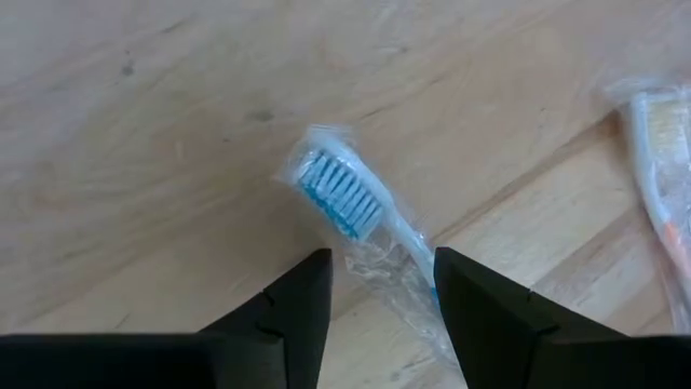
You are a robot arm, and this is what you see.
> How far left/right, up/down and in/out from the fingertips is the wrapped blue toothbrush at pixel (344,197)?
0.011 m to the left / 0.022 m up / 0.004 m back
